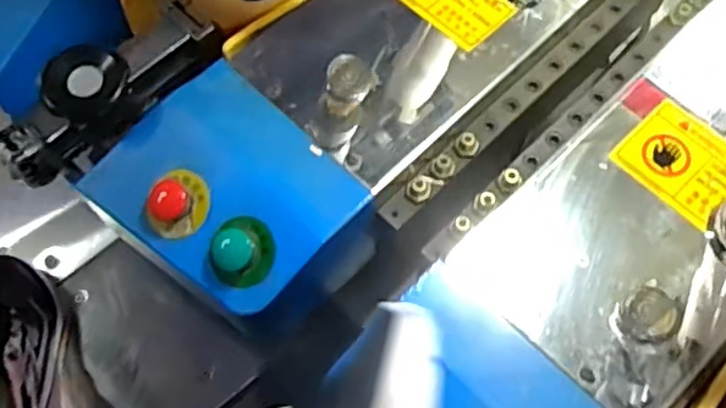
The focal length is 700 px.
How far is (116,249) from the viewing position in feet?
2.73

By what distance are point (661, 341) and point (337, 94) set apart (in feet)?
1.27

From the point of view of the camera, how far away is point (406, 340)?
13.73 inches

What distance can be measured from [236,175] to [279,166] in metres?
0.04

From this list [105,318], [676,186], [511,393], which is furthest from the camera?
[105,318]

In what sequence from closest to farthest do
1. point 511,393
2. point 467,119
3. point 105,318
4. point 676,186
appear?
point 511,393, point 676,186, point 467,119, point 105,318

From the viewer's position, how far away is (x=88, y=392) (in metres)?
0.76

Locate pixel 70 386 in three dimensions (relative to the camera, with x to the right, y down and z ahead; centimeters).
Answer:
(-30.8, 19.3, 73.3)

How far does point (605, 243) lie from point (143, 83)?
1.473ft

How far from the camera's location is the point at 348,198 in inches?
22.46

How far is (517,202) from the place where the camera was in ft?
1.85

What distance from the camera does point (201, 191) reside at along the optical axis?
23.39 inches

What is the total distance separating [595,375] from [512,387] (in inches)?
2.43

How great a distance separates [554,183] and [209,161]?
294mm

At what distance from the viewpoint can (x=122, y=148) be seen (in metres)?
0.62

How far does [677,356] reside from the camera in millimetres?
506

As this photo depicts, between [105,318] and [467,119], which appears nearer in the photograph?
[467,119]

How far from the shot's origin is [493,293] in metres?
0.53

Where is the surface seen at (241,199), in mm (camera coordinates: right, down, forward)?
(-103, -4, 590)

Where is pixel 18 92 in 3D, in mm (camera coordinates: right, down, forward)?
(-346, -113, 704)

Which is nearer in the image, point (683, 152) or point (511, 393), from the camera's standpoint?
point (511, 393)

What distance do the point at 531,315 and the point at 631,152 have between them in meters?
0.17

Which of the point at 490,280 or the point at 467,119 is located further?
the point at 467,119
